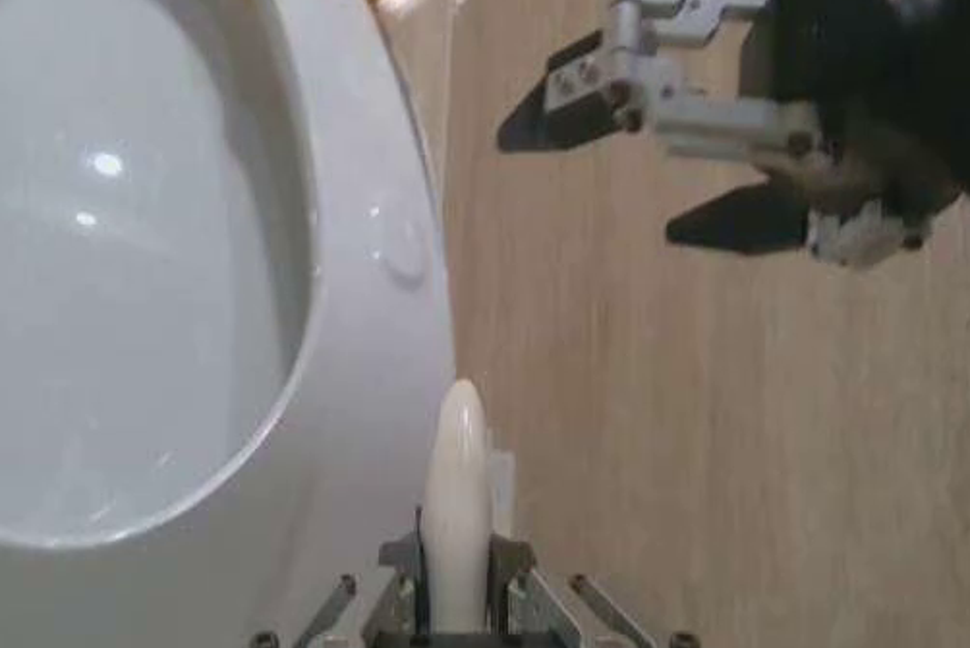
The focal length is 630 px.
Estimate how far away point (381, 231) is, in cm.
33.5
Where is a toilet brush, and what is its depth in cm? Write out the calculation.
Location: (458, 474)
Endpoints: (422, 506), (491, 506)
Span in the image = 491 - 422 = 69 px
True span: about 2.1 cm
Distance = focal length * true span / span in the image = 630 * 2.1 / 69 = 19.2 cm
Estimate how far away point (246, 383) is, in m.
0.338
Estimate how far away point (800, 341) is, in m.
0.485
